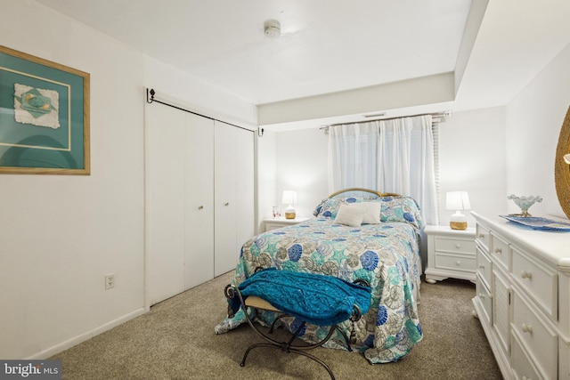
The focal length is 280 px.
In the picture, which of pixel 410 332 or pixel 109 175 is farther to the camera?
pixel 109 175

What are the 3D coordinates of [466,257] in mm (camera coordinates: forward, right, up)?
(3037, 1992, -744)

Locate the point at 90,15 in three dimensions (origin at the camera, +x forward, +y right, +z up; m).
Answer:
(2.03, -1.43, 1.28)

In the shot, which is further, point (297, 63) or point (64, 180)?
point (297, 63)

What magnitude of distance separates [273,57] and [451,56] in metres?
1.73

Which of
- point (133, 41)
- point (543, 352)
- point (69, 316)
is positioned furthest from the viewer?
point (133, 41)

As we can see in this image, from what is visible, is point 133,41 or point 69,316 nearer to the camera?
point 69,316

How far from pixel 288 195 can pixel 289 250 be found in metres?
2.19

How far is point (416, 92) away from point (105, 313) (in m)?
3.86

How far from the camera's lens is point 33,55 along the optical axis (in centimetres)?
186

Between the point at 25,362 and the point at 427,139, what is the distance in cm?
434

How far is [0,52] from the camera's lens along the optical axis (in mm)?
1712

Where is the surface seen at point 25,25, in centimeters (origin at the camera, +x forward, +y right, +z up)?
(182, -171, 108)

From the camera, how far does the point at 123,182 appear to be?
2.39m

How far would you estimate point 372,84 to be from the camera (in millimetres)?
3428

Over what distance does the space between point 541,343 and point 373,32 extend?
2264 millimetres

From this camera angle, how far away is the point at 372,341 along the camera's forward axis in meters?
1.85

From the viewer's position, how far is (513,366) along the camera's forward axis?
1428 millimetres

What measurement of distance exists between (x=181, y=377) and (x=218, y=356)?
269 millimetres

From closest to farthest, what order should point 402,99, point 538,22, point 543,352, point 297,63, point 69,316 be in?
point 543,352, point 538,22, point 69,316, point 297,63, point 402,99

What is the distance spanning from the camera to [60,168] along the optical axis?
199 cm

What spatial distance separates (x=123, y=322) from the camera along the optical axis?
7.73 ft

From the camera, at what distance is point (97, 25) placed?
2.15 metres
